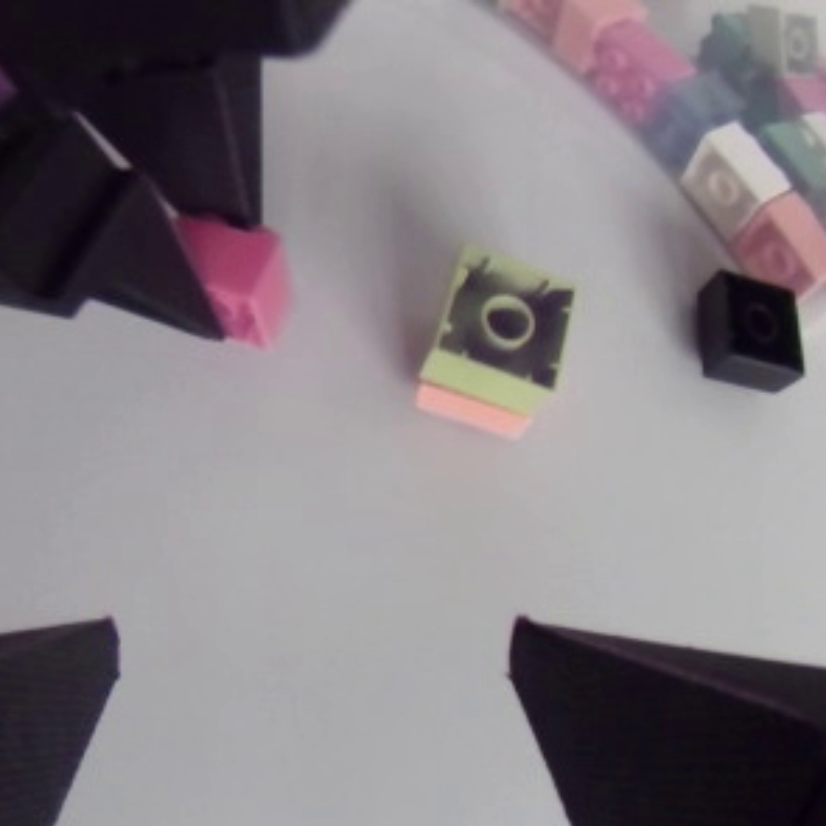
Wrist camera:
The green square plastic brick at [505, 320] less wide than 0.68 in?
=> no
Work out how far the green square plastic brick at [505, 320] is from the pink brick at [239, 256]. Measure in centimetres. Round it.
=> roughly 7 cm
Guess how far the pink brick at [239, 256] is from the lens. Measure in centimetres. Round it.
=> That's 16 cm.
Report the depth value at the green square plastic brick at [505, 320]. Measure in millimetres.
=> That's 149 mm.
